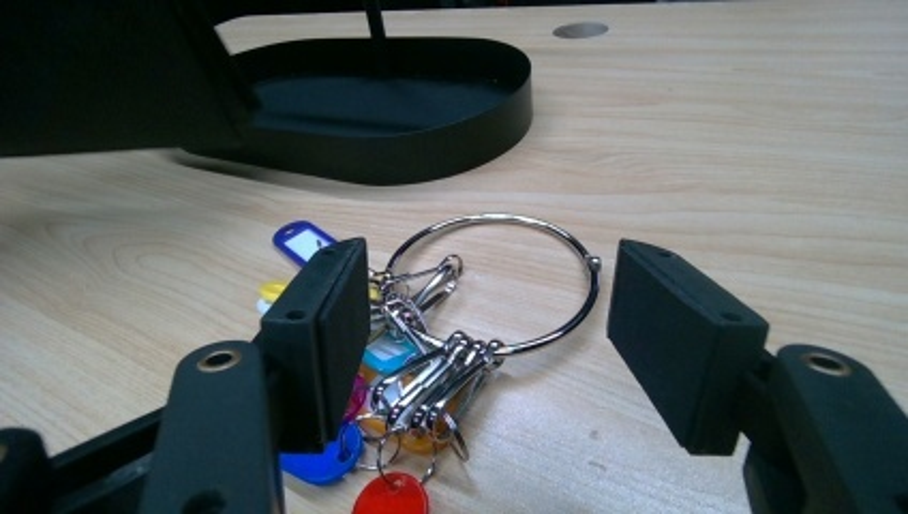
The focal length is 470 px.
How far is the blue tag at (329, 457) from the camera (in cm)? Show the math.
True size ≈ 2.1 cm
Endpoints: (295, 474), (362, 442)
Size in pixels = √((362 − 295)² + (474 − 442)²) = 74 px
Distance = focal length × true size ÷ size in pixels = 470 × 2.1 ÷ 74 = 13.3 cm
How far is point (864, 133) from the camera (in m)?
0.235
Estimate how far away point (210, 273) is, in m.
0.222
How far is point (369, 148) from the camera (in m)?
0.246
